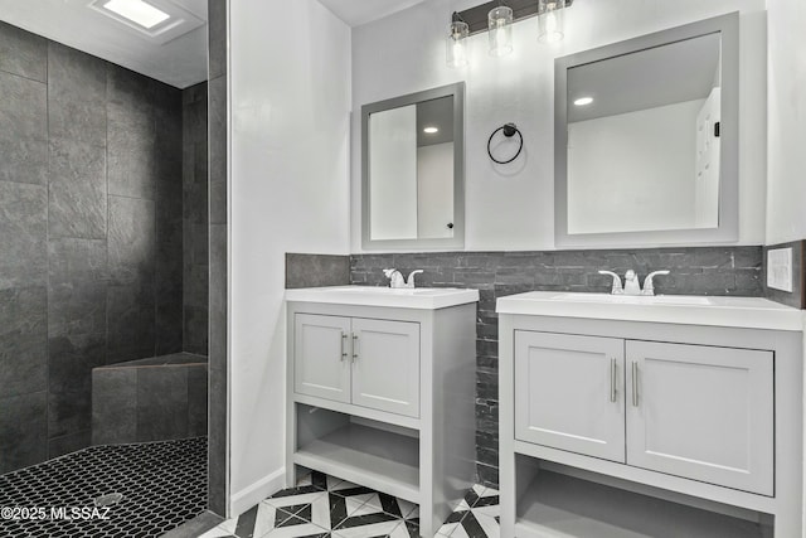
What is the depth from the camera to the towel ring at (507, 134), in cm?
210.2
